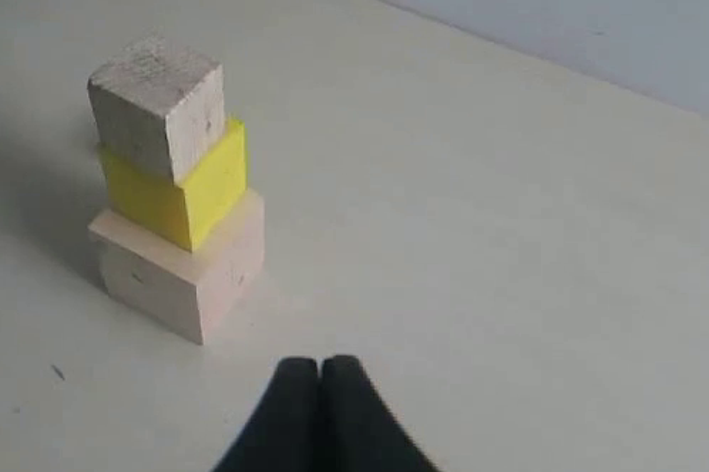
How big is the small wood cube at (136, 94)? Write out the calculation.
Actual size: about 7.5 cm
Edge pixels: (92, 72), (220, 136)
Size in pixels = sqrt((220 - 92)^2 + (136 - 72)^2) = 143 px
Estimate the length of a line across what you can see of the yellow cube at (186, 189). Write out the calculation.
Actual size: about 8.4 cm
Edge pixels: (112, 206), (245, 176)
Size in pixels = sqrt((245 - 112)^2 + (206 - 176)^2) = 136 px
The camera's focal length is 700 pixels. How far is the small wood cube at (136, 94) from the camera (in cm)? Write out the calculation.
Depth = focal length * actual size / size in pixels = 700 * 7.5 / 143 = 36.7 cm
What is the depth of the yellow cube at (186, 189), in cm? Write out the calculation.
Depth = focal length * actual size / size in pixels = 700 * 8.4 / 136 = 43.2 cm
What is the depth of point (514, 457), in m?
0.439
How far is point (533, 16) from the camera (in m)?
0.664
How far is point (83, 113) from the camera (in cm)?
61.9
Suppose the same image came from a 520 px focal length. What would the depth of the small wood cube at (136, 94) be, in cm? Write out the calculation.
Depth = focal length * actual size / size in pixels = 520 * 7.5 / 143 = 27.3 cm
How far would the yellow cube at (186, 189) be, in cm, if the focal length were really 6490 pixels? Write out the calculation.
Depth = focal length * actual size / size in pixels = 6490 * 8.4 / 136 = 400.9 cm
